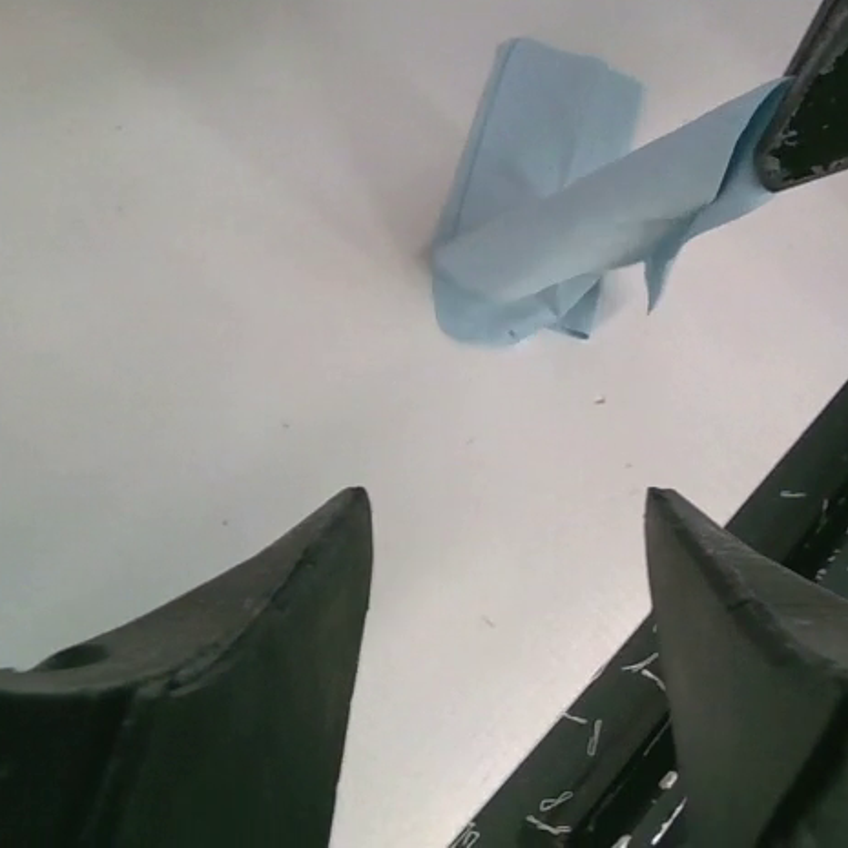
The light blue cloth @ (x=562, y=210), left of the hand or right of it?
(A) left
(B) right
B
If the gripper moves 2 in in the direction it points, is it still short of the light blue cloth, or not?
(A) No
(B) Yes
B
